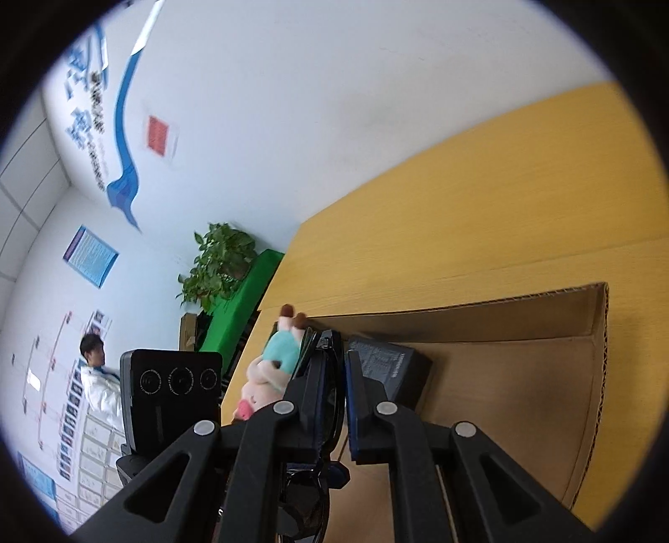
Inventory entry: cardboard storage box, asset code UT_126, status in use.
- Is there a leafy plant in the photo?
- Yes, there is.
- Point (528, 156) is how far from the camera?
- Roughly 26.7 centimetres
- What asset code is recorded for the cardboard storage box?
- The recorded asset code is UT_126.
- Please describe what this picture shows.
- The picture shows a tilted view of a room in which a black gripper is positioned by an open cardboard box and a plush toy on a yellow wooden surface, with a plant, a person and wall displays in the background.
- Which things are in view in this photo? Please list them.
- In view are a cardboard box, a plush toy, a wooden surface, a potted plant, a green-covered table, a person, wall posters and a black gripper.
